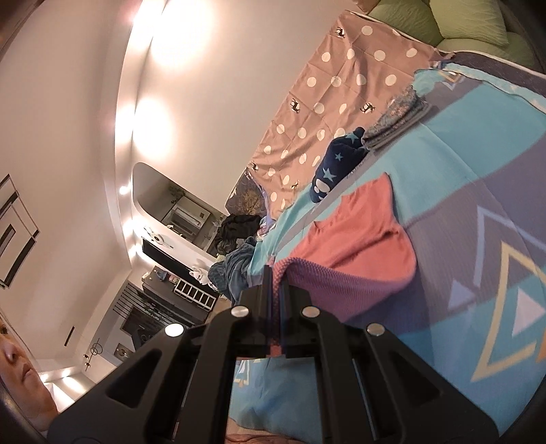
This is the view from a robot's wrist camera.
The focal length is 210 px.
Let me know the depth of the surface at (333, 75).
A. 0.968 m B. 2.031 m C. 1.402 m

A

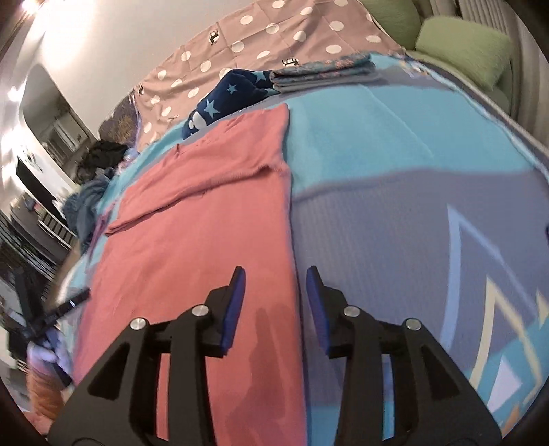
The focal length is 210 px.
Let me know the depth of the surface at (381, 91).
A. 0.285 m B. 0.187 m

A

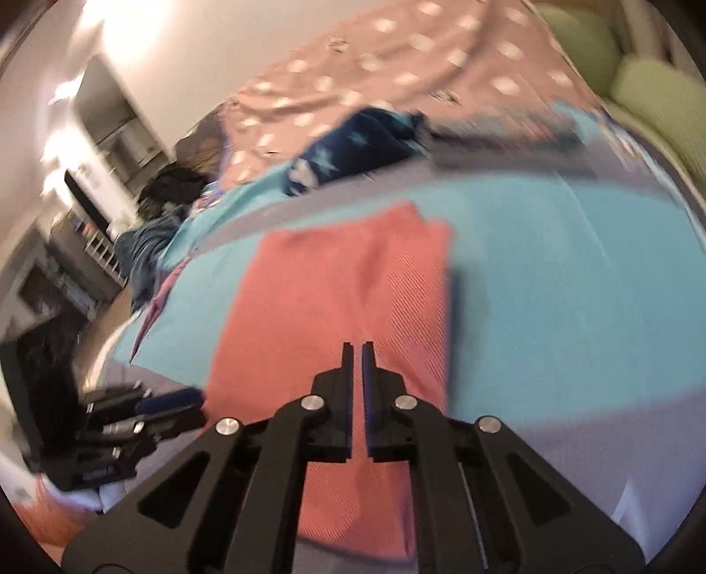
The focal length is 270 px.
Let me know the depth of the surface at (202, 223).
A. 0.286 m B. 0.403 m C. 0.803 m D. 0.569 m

C

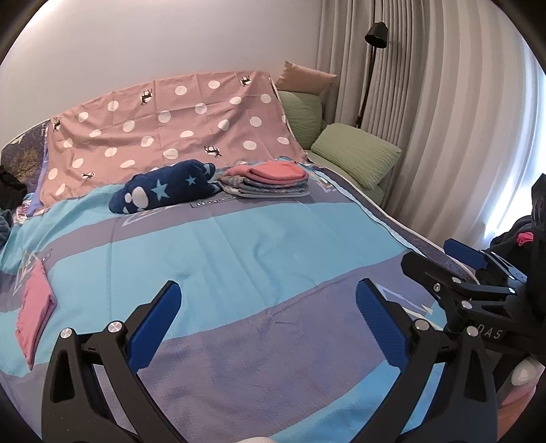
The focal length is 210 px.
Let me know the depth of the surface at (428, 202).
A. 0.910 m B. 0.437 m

A

